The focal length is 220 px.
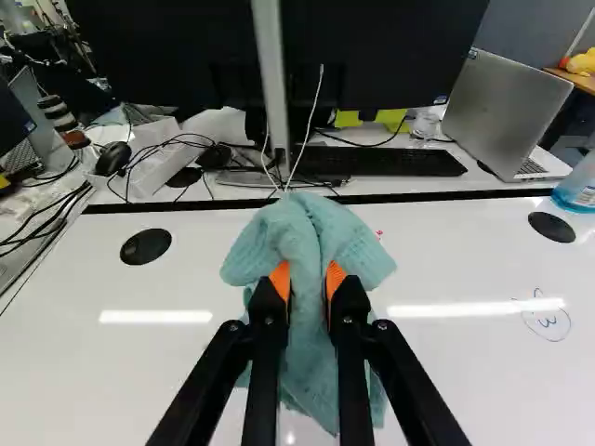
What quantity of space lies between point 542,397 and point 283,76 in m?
0.597

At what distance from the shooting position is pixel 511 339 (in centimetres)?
31.3

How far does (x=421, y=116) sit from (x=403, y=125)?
0.142 metres

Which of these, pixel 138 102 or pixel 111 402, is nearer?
pixel 111 402

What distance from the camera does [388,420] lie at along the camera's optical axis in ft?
0.830

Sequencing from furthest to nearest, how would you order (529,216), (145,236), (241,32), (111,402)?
1. (529,216)
2. (145,236)
3. (241,32)
4. (111,402)

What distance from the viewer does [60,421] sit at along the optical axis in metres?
0.240

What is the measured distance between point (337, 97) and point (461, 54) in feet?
0.877

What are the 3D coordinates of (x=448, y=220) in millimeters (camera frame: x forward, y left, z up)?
(472, -305, 23)

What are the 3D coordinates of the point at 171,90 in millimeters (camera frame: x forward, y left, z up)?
(476, 292, 306)

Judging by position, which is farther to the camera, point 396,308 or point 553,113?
point 553,113

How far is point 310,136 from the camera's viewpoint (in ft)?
2.346

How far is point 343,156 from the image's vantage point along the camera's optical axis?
57.5 cm

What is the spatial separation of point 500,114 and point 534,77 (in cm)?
9.5

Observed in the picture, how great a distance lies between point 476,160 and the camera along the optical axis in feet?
2.043

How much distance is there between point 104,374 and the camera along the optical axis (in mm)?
277

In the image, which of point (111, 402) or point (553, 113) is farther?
point (553, 113)

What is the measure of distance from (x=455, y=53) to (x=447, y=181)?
27.0 centimetres

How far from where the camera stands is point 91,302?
34.1cm

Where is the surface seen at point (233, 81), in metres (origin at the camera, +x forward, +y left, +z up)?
(0.466, 0.152, 0.318)

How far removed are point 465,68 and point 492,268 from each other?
565 millimetres

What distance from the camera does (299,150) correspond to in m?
0.536

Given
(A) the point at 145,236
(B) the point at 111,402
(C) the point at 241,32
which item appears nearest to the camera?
(B) the point at 111,402
